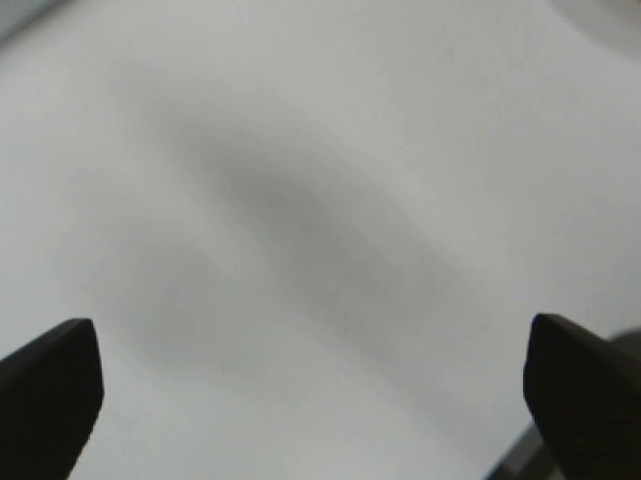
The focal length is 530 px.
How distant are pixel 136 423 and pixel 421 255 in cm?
16.9

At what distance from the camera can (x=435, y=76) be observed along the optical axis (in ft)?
1.024

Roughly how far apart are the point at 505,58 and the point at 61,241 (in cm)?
27.1

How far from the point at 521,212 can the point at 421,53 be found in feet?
0.363

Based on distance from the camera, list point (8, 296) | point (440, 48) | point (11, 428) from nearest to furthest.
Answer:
point (11, 428) < point (8, 296) < point (440, 48)

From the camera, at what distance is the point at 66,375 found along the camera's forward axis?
105mm

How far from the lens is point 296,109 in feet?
0.971

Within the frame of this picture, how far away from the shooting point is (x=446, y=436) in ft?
0.936

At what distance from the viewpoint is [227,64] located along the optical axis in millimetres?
292

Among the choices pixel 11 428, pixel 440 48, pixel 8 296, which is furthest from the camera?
pixel 440 48

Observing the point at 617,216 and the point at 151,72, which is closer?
the point at 151,72

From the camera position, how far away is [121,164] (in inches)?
10.79

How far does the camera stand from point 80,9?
28.3 centimetres

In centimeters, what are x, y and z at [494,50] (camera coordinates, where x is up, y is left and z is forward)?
(11.5, -10.6, 32.0)

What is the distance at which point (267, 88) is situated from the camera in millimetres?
295

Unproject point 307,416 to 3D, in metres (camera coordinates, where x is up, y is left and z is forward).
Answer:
(-0.089, 0.007, 0.273)

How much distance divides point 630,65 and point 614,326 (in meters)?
0.160

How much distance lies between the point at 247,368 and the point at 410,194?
13.0 cm

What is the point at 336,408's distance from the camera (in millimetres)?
277

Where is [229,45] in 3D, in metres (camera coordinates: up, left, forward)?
(0.110, 0.051, 0.294)

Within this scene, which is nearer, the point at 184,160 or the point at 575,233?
the point at 184,160

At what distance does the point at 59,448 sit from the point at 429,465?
0.725ft
